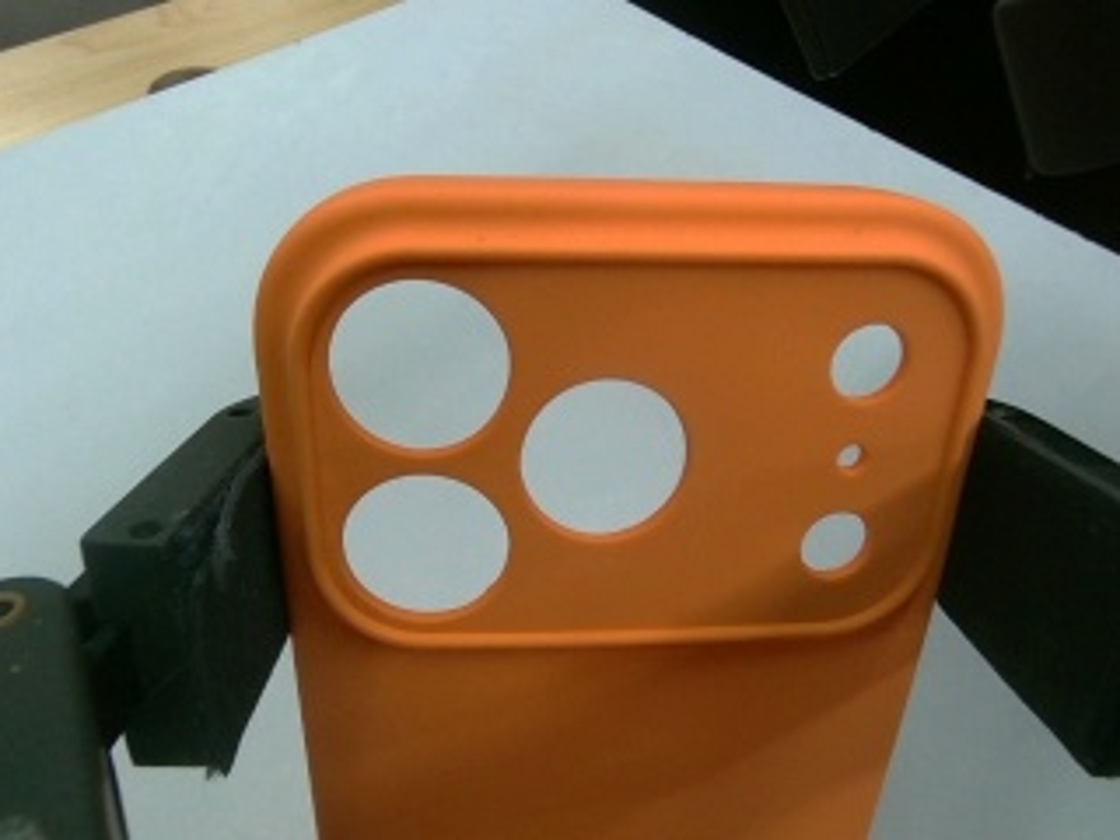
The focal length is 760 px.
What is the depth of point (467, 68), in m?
0.400
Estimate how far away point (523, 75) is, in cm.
40.6
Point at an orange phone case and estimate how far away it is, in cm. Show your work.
Pixel: (659, 694)
Endpoints: (278, 509), (953, 509)
Size in the image = 953 - 278 = 675 px
Real size ≈ 7.1 cm
Depth = focal length * real size / size in the image = 760 * 7.1 / 675 = 8.0 cm
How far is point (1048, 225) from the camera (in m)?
0.396
